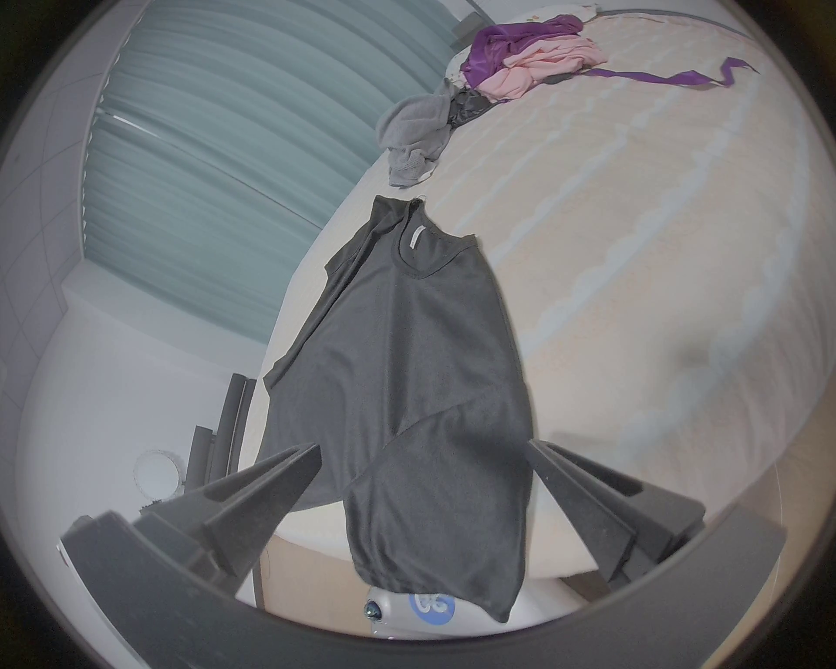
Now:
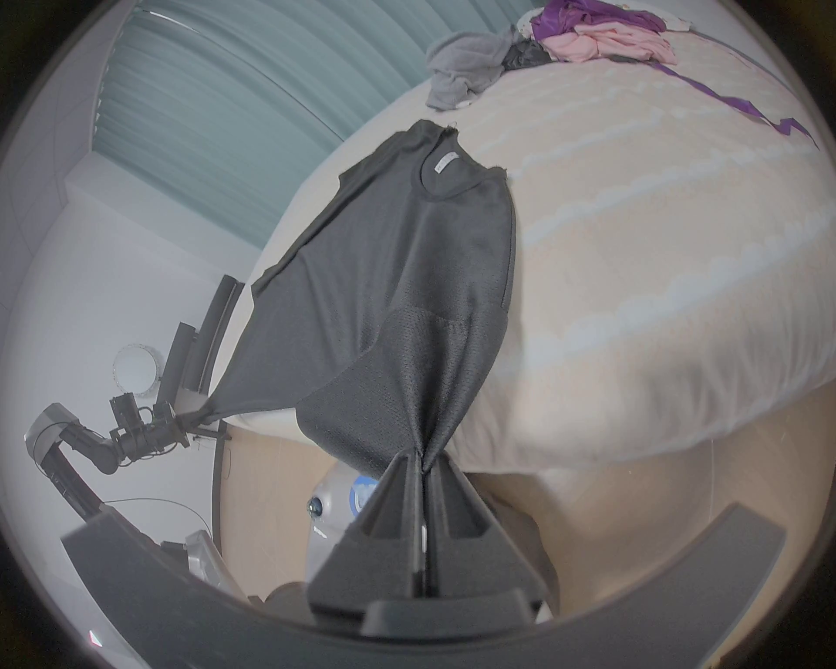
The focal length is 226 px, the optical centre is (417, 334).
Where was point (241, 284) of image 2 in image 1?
[251, 380]
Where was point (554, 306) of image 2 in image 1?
[598, 415]
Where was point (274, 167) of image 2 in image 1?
[262, 264]
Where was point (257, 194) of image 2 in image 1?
[251, 292]
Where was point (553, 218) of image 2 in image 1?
[567, 300]
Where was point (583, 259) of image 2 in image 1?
[615, 348]
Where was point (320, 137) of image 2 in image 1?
[299, 228]
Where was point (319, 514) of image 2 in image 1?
[379, 617]
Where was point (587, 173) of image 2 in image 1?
[585, 231]
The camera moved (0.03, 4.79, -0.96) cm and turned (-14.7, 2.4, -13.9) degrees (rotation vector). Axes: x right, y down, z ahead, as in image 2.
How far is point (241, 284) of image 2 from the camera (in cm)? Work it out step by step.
In image 1: (251, 380)
Lens distortion: too large to triangulate
Depth by eye ≈ 200.3 cm
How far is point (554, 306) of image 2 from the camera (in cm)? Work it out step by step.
In image 1: (598, 415)
Lens distortion: too large to triangulate
Depth by eye ≈ 10.8 cm
